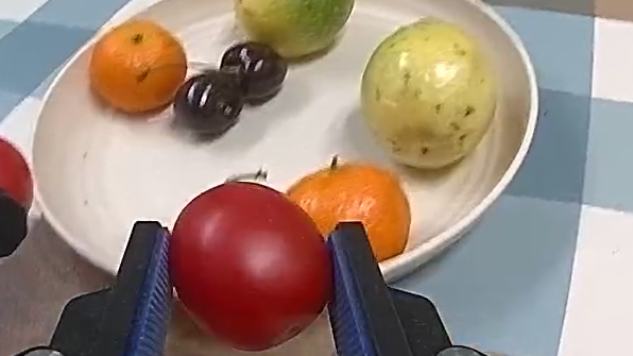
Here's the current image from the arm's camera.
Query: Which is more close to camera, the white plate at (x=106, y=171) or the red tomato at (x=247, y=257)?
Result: red tomato
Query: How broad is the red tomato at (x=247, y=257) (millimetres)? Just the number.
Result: 31
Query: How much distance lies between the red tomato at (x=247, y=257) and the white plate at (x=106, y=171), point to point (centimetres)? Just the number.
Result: 16
